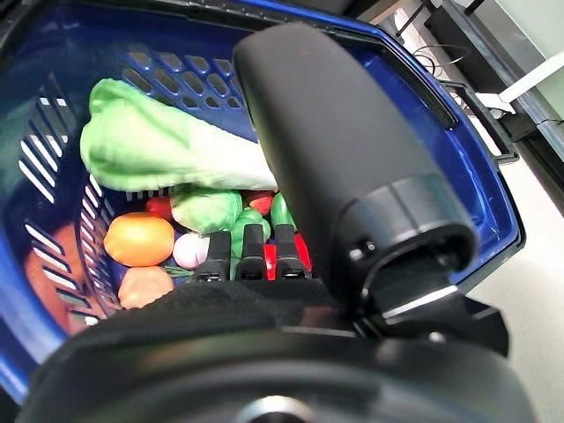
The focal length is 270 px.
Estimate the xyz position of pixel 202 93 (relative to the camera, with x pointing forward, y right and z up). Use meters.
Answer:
(0.320, -0.090, 0.133)

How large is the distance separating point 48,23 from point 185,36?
10.7 cm

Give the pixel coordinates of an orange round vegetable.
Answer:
(139, 240)

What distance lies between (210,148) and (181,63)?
8.9 cm

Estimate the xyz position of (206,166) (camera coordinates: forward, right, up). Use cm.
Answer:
(30.6, -8.1, 4.5)

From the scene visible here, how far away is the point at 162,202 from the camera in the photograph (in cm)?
41.9

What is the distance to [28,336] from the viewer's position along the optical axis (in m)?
0.12

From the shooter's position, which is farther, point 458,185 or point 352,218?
point 458,185

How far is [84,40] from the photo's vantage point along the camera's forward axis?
0.22 meters

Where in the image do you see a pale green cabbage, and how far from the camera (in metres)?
(159, 151), 0.265 metres

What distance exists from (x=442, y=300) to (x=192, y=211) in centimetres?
36.1

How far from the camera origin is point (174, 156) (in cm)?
27.7

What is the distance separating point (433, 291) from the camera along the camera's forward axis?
53mm

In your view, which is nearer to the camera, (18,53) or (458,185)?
(18,53)

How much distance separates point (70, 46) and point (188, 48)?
9.9cm

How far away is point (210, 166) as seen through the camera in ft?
1.02

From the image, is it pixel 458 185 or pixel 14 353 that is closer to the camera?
pixel 14 353

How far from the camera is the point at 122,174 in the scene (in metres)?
0.26

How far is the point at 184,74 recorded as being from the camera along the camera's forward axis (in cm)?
29.2
